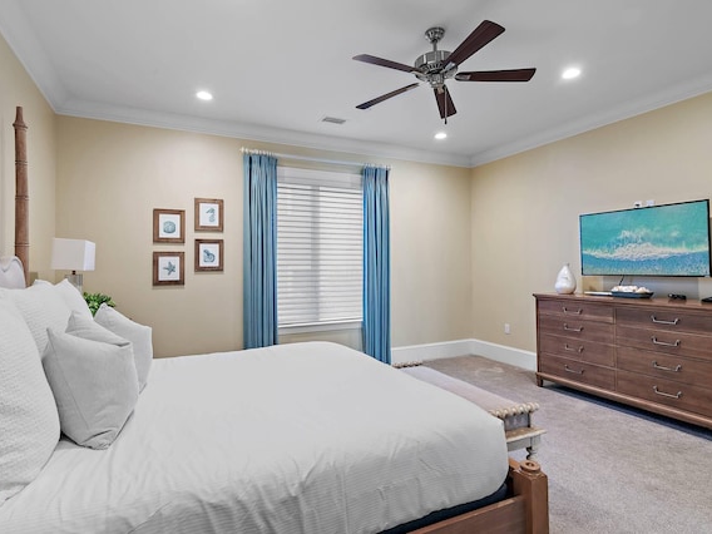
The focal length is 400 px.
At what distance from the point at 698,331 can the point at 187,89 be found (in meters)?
4.45

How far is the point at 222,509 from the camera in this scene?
111cm

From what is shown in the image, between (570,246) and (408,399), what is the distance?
344cm

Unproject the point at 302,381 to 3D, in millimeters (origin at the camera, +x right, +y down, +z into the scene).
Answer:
(-280, 604, 2088)

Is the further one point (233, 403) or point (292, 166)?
point (292, 166)

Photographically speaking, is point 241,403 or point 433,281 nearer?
point 241,403

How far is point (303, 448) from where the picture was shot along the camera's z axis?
1310mm

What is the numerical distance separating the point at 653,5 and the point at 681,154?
165 centimetres

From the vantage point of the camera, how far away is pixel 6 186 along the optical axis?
256cm

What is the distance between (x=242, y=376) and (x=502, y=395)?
267 cm

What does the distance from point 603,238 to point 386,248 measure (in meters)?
2.31

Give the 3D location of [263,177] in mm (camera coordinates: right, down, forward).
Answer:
(-1002, -975, 4316)

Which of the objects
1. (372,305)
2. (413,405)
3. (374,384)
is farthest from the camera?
(372,305)

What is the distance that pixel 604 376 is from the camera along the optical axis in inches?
139

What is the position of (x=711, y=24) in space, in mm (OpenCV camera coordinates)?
(2244, -1531, 2506)

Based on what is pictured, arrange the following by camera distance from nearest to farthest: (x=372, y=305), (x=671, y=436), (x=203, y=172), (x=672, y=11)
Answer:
(x=672, y=11) < (x=671, y=436) < (x=203, y=172) < (x=372, y=305)

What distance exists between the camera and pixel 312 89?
3.42 meters

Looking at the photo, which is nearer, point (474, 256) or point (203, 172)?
point (203, 172)

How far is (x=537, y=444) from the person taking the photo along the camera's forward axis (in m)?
2.13

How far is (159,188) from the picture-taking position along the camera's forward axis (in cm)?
395

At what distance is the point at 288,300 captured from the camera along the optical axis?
4.57m

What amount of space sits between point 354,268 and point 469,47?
3045 millimetres

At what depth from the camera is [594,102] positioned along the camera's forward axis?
3.72 metres
